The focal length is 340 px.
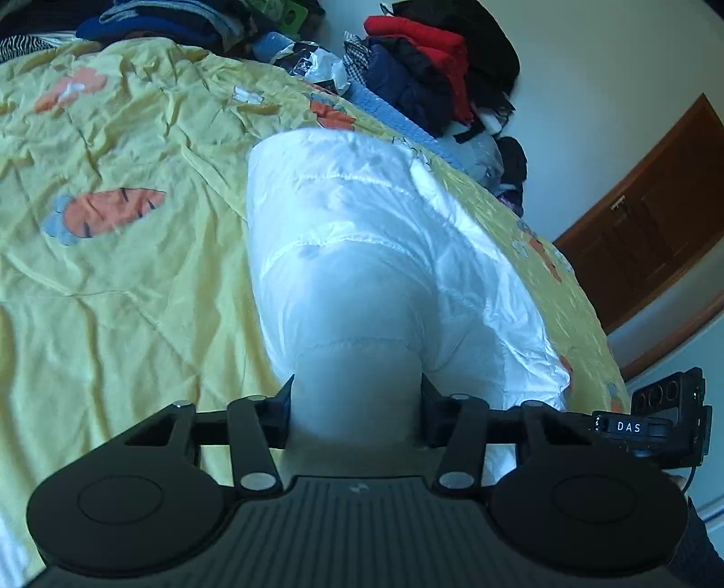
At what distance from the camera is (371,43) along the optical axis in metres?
1.26

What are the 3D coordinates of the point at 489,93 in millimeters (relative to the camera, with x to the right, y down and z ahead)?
(662, -1041, 1385)

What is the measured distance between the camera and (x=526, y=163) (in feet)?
5.83

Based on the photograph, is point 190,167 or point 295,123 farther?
point 295,123

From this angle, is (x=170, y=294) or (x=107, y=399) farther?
(x=170, y=294)

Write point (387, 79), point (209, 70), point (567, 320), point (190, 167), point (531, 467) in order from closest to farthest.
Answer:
1. point (531, 467)
2. point (190, 167)
3. point (209, 70)
4. point (567, 320)
5. point (387, 79)

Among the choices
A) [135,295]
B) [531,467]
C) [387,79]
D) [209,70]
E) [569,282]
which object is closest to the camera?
[531,467]

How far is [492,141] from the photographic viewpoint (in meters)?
1.55

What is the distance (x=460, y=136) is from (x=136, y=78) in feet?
5.24

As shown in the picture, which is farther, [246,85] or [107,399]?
[246,85]

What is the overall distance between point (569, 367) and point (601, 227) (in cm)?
190.4

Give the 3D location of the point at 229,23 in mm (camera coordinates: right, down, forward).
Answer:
(-205, -441, 376)

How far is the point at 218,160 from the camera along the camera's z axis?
0.921ft

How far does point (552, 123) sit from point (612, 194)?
1.983 feet

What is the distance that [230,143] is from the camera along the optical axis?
0.30 m

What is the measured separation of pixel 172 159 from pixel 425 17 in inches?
63.65

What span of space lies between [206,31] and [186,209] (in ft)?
1.25

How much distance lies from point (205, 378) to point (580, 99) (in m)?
2.27

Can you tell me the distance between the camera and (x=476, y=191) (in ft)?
2.24

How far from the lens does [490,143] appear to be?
1.55m

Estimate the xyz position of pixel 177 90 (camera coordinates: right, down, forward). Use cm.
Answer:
(-21.6, -25.0, 30.5)

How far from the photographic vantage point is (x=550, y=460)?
0.198 feet

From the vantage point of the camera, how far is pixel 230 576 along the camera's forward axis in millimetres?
34
